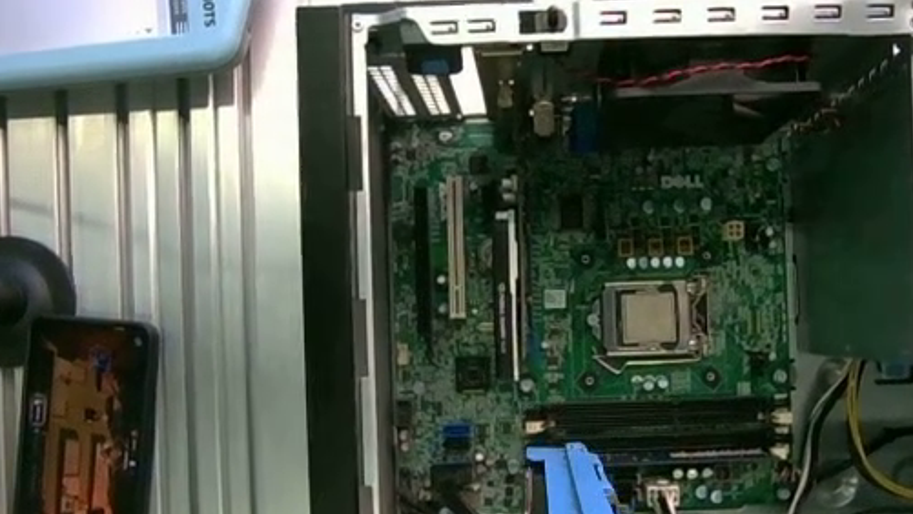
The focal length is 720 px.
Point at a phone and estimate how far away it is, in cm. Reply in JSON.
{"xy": [90, 372], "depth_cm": 44.7}
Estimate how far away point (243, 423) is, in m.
0.459
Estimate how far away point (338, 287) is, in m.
0.289
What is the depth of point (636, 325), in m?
0.439
